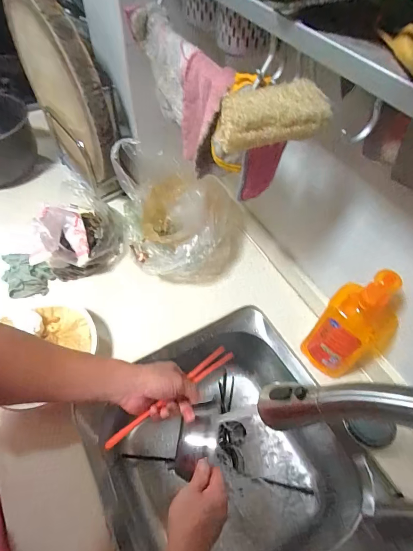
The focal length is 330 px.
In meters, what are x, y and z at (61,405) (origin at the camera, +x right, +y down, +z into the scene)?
(-0.256, 0.231, 0.578)

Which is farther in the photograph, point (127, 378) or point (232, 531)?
point (232, 531)

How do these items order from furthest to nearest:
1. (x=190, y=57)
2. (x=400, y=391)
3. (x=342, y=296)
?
(x=342, y=296) > (x=190, y=57) > (x=400, y=391)

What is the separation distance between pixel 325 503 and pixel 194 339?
0.43 metres

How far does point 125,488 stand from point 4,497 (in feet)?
0.82

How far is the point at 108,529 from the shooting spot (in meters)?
0.46

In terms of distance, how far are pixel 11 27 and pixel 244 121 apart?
30.19 inches

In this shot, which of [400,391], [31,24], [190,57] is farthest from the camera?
[31,24]

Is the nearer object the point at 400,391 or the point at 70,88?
the point at 400,391

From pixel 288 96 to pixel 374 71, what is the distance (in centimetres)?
9.0

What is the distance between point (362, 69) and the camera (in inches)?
9.95

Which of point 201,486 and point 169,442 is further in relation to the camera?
point 169,442

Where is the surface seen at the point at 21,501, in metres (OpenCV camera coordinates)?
(-0.263, 0.322, 0.464)

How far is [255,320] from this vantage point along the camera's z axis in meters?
0.68

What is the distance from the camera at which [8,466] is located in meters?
0.48

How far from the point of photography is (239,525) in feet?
2.08

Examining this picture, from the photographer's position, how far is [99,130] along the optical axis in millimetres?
637

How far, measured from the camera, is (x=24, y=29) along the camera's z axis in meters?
0.66

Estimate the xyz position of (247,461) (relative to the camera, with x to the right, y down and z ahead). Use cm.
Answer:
(8.8, 39.7, 69.7)

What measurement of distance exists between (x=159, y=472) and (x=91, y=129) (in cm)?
70.6

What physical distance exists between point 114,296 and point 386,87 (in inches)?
24.70

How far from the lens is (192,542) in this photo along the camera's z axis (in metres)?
0.38

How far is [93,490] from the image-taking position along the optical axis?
0.48m
